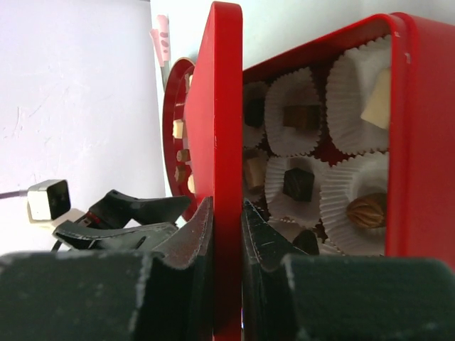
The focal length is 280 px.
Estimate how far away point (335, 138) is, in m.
0.205
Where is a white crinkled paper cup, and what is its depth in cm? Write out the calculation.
Position in the image: (351, 81)
Edge pixels: (356, 153), (359, 48)
Apparent size = sqrt((359 - 356)^2 + (153 - 48)^2) = 105 px
True size: about 6.8 cm
Depth = focal length * true size / apparent size = 280 * 6.8 / 105 = 18.1 cm
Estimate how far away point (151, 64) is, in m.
0.794
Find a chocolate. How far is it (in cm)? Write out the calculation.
Position in the image: (299, 180)
Edge pixels: (295, 200), (300, 169)
Apparent size = sqrt((300 - 295)^2 + (200 - 169)^2) = 31 px
True size: about 2.9 cm
Depth = focal length * true size / apparent size = 280 * 2.9 / 31 = 26.2 cm
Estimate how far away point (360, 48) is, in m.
0.173
